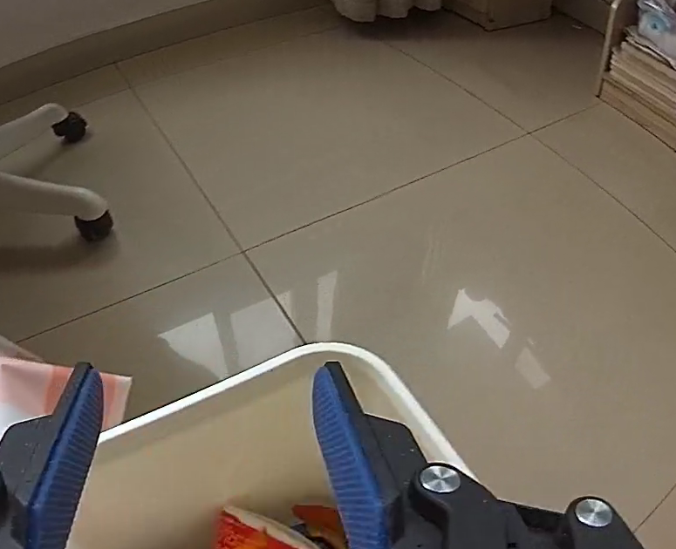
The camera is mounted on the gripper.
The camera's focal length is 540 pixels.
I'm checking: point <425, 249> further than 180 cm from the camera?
no

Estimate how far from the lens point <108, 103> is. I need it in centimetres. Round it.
102 cm

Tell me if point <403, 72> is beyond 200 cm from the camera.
no

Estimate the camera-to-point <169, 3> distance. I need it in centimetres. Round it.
115 cm

